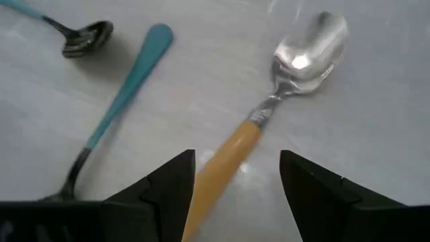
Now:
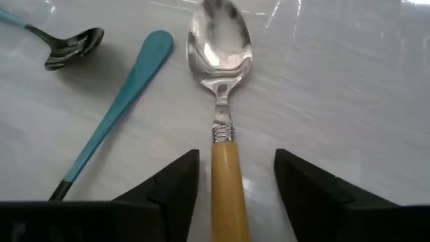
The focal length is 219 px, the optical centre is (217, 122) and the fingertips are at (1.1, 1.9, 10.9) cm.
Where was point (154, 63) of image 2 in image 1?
[154, 55]
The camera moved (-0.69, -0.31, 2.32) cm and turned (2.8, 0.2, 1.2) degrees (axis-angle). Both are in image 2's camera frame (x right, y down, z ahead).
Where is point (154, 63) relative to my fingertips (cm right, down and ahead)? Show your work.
In image 1: (154, 55)
Lens distortion: small
Without the rotation = (154, 55) rotated by (-2.8, -0.2, -1.2) degrees = (153, 68)
Shift in y = 68 - 63 = 5 px, too small to triangulate
Depth ≈ 13.5 cm
Right of the camera = (x - centre x) * depth / focal length = (154 - 217) * 13.5 / 219 = -3.9 cm
Down from the camera = (y - centre y) * depth / focal length = (63 - 122) * 13.5 / 219 = -3.6 cm
Offset = (right, down, depth) - fingertips = (-3.9, -3.6, 13.5) - (1.1, 1.9, 10.9) = (-5.0, -5.5, 2.6) cm
Between the fingers? no
